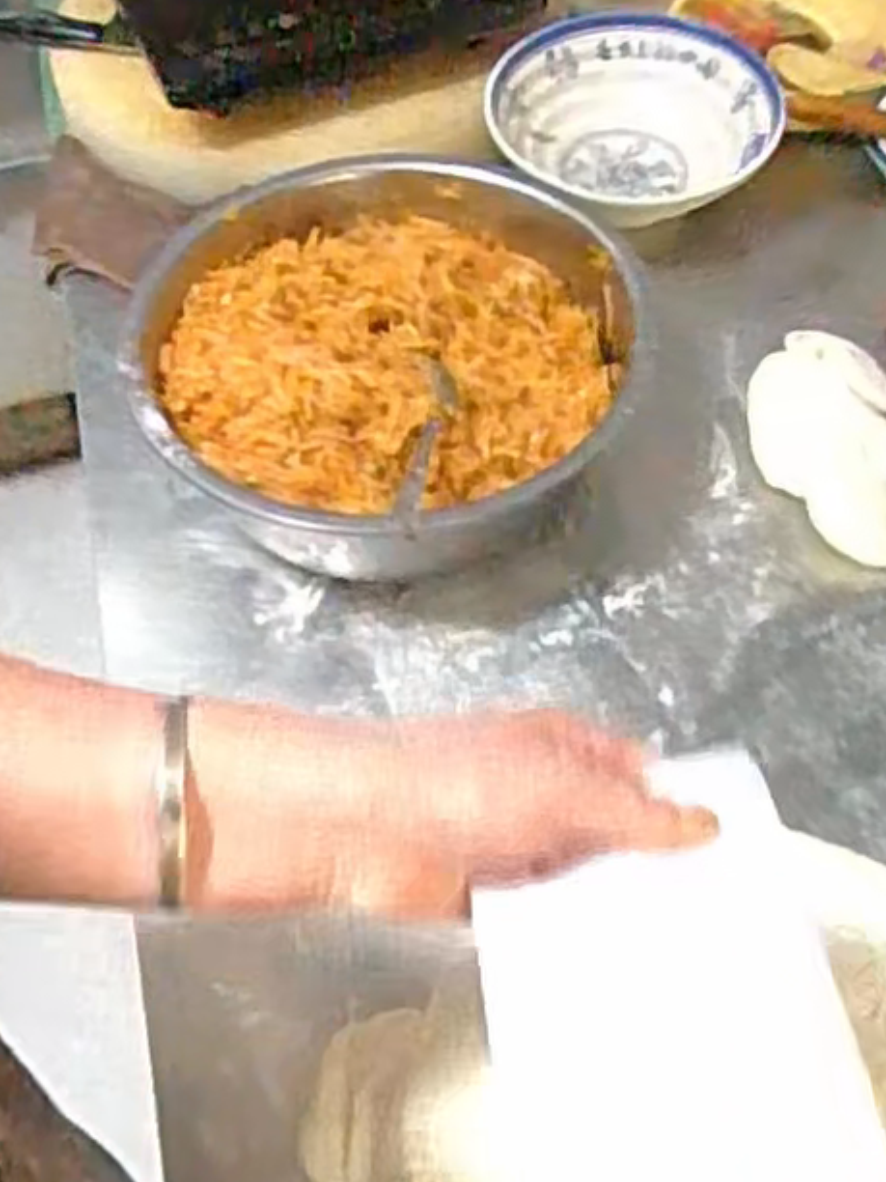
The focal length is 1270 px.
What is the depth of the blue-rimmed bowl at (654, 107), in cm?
93.6
